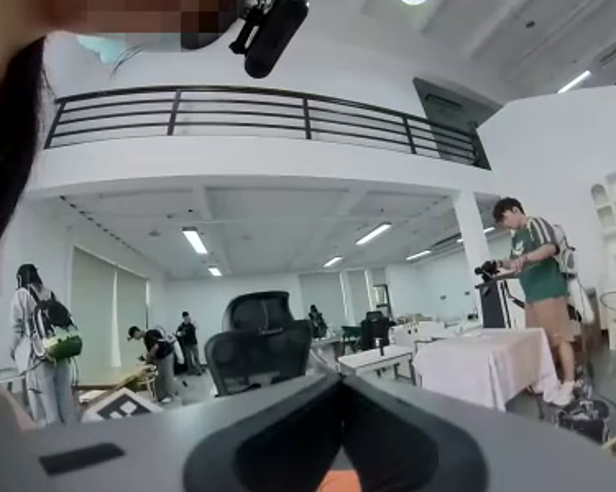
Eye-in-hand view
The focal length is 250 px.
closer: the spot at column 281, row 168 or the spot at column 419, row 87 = spot at column 281, row 168
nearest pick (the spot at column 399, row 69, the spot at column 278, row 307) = spot at column 278, row 307
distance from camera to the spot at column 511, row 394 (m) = 0.9
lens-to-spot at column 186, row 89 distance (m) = 2.5
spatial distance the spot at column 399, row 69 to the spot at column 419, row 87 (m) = 1.1
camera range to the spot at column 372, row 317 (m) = 3.8
